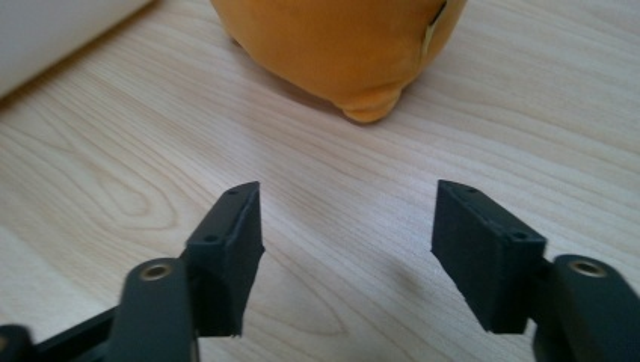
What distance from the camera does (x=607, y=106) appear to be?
0.163 m

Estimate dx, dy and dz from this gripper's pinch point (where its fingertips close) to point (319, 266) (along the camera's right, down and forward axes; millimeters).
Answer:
(-9, 25, 9)

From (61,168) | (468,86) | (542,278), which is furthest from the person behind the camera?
(468,86)

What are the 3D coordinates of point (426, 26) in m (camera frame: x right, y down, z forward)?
(0.038, -0.054, 0.115)

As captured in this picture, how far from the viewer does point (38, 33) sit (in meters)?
0.157

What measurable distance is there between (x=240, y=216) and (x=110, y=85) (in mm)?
145

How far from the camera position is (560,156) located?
0.483ft

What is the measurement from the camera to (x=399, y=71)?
132 millimetres

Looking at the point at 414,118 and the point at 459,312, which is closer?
the point at 459,312

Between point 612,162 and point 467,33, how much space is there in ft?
0.333

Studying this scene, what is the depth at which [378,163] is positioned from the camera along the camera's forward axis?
0.145 m

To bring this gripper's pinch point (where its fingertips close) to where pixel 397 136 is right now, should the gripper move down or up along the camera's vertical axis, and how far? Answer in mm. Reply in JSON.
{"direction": "up", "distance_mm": 27}

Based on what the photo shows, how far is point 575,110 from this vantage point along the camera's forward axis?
16.1 centimetres

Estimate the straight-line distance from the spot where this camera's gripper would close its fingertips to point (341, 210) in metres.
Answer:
0.022

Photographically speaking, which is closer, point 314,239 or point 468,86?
point 314,239

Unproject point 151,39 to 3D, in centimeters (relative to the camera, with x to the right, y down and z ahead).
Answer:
(-9.9, -8.3, 19.2)

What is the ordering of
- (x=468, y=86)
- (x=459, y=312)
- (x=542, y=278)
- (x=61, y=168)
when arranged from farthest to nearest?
(x=468, y=86)
(x=61, y=168)
(x=459, y=312)
(x=542, y=278)

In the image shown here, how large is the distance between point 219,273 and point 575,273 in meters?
0.068

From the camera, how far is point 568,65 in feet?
0.587

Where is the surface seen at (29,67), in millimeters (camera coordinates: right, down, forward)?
(-142, -56, 160)

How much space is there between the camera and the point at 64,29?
0.166 metres

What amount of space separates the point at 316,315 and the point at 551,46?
0.650ft

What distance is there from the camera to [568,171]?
143mm

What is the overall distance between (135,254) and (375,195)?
97 millimetres

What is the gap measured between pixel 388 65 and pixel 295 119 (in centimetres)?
5.2

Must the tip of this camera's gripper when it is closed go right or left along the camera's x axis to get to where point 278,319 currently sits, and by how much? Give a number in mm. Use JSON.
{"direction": "left", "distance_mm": 23}
